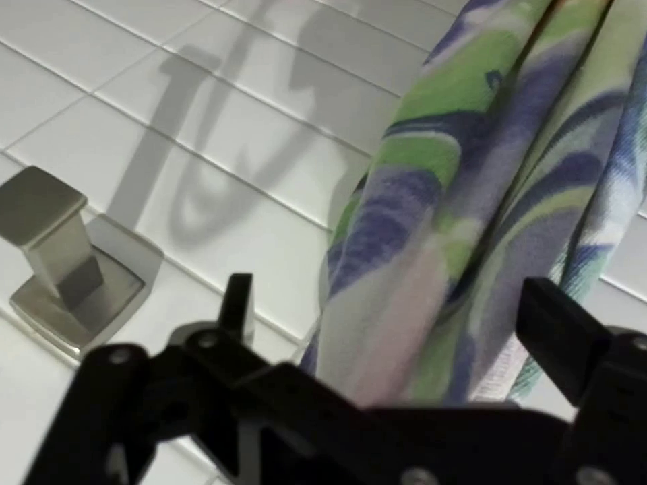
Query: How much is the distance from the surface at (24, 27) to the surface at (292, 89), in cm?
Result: Looks like 21.4 centimeters.
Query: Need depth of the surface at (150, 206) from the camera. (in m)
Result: Looks like 0.299 meters.
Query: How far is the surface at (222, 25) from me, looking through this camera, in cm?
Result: Roughly 41.8 centimeters.
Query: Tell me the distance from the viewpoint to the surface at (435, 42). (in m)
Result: Roughly 0.459 meters from the viewpoint.
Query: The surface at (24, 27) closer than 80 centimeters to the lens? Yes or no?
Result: yes
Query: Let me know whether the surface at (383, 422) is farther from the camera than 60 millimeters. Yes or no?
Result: yes
